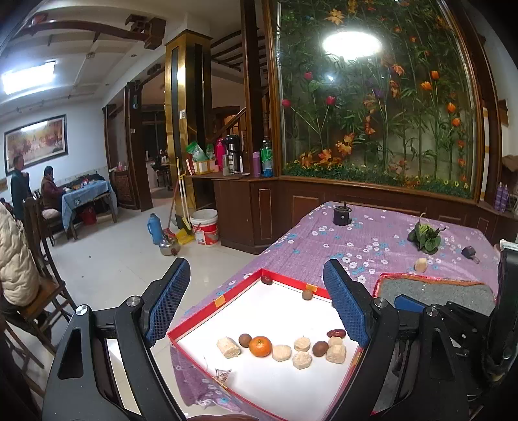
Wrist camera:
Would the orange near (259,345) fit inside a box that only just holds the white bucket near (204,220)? yes
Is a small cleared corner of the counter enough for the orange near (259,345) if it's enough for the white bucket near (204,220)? yes
